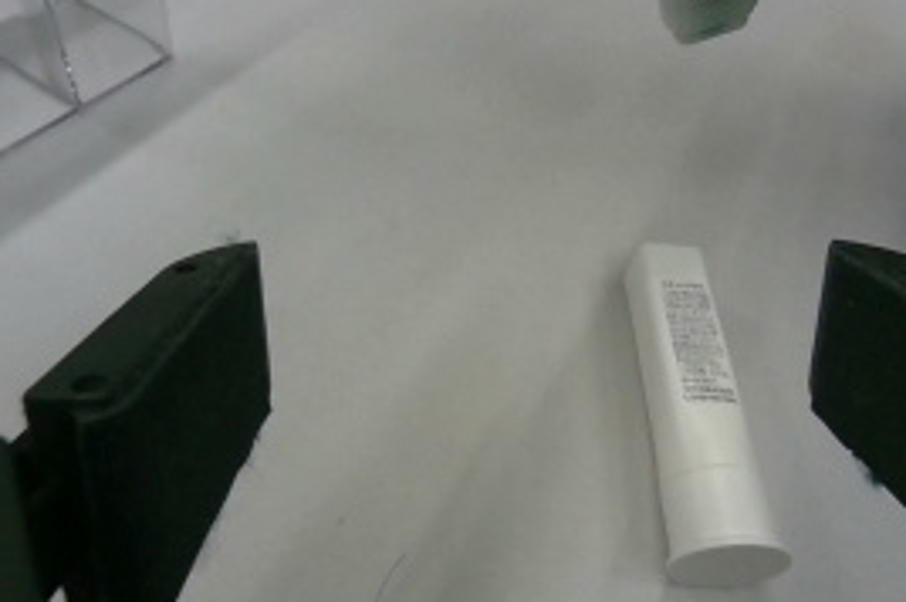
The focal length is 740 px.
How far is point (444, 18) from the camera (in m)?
0.310
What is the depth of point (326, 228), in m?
0.225
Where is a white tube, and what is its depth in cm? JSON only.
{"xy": [725, 546], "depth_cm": 15.3}
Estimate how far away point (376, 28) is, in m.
0.298
